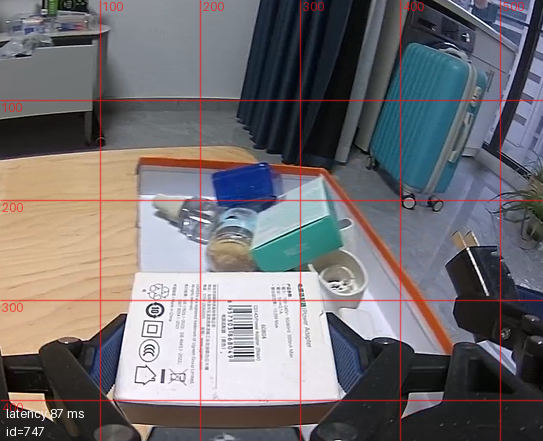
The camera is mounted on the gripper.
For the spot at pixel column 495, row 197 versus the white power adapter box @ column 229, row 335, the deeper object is the spot at pixel column 495, row 197.
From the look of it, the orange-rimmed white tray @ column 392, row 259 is 14.1 inches from the camera.
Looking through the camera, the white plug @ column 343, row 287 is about 12.4 inches away.
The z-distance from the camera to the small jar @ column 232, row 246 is 12.8 inches.
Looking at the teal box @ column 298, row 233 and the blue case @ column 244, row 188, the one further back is the blue case.
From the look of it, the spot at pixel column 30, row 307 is 10.1 inches from the camera.
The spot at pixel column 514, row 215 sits 70.1 inches from the camera.
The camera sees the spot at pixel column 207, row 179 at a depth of 17.2 inches.
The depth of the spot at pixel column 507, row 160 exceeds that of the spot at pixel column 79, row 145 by 40.2 inches.
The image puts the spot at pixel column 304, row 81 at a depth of 53.3 inches.
